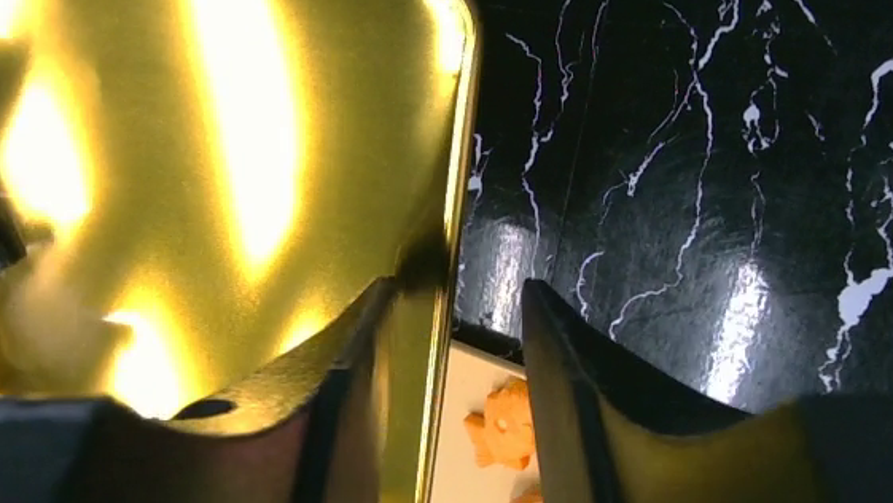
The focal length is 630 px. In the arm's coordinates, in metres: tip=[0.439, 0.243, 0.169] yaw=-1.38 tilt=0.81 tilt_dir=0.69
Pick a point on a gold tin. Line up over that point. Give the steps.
Gold tin: at (209, 123)
Spot straight below the gripper: (457, 291)
Gap right in the image ~ -0.059 m
Gap up in the image ~ 0.040 m
Image right, in the arm's axes = (cos(yaw), sin(yaw)) = (cos(-1.38), sin(-1.38)) = (0.190, -0.982)
Image up, in the arm's axes = (-sin(yaw), cos(yaw)) = (0.982, 0.190)
Move = gap right * image right + gap up * image up = -0.059 * (0.190, -0.982) + 0.040 * (0.982, 0.190) = (0.028, 0.066) m
Goal = tip + move = (0.439, 0.243) + (0.028, 0.066) = (0.467, 0.309) m
Distance to move = sqrt(0.028**2 + 0.066**2) = 0.072 m
Lined up before moving (within 0.02 m)? 0.072 >= 0.02, so no
